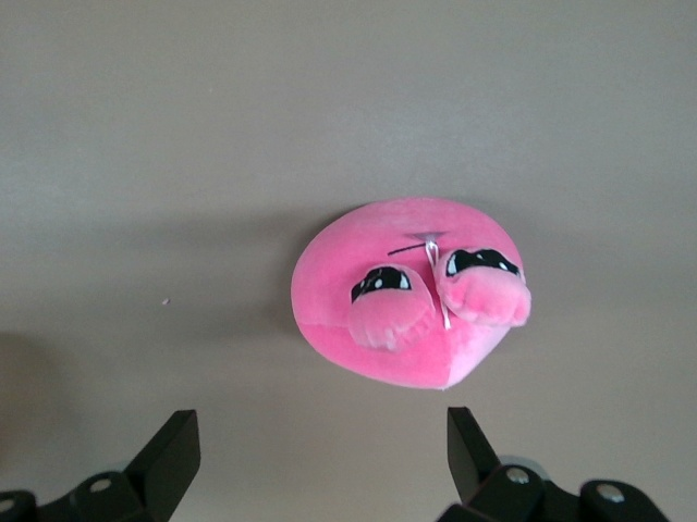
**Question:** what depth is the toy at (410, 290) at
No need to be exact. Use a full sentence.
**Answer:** Along the camera's viewing axis, the toy at (410, 290) is 23 cm out.

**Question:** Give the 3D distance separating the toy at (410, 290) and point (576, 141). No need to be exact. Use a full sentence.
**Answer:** Measured in 3D, the distance from the toy at (410, 290) to point (576, 141) is 28 cm.

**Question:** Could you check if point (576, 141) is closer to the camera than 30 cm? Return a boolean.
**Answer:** false

